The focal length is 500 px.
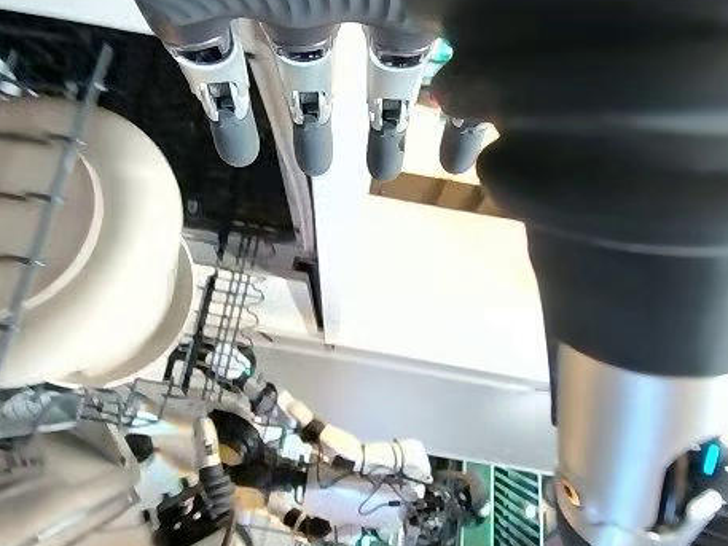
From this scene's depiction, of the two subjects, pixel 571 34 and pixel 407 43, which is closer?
pixel 571 34

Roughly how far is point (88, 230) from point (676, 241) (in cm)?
30.5

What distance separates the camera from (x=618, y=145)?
6.4cm

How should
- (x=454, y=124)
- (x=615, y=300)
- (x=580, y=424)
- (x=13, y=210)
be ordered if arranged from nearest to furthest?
(x=615, y=300), (x=580, y=424), (x=454, y=124), (x=13, y=210)

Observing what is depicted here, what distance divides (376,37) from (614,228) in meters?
0.08

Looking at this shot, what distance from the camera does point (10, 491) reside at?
1.528 feet

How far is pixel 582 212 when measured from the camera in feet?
0.23

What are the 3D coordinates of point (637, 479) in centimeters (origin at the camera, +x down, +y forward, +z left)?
(4.5, 11.2, -6.0)

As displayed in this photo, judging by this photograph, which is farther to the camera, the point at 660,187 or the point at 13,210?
the point at 13,210

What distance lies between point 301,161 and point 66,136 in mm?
212

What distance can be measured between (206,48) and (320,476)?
3.571 feet

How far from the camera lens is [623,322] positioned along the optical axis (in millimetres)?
82

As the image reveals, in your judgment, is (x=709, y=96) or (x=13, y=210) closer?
(x=709, y=96)

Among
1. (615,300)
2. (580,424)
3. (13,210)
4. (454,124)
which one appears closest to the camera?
(615,300)

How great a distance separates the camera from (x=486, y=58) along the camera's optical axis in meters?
0.07

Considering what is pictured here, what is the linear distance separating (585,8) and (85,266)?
11.89 inches

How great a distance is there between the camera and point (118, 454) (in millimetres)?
718

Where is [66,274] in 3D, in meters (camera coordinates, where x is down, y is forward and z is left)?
(0.001, 0.284, 0.174)

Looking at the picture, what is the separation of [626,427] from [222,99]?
0.13m

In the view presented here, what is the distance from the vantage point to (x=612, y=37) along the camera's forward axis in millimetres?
56

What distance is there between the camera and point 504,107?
0.07 m

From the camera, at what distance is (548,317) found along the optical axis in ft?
0.32

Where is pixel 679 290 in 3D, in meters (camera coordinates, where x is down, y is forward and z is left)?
(0.003, 0.074, -0.045)
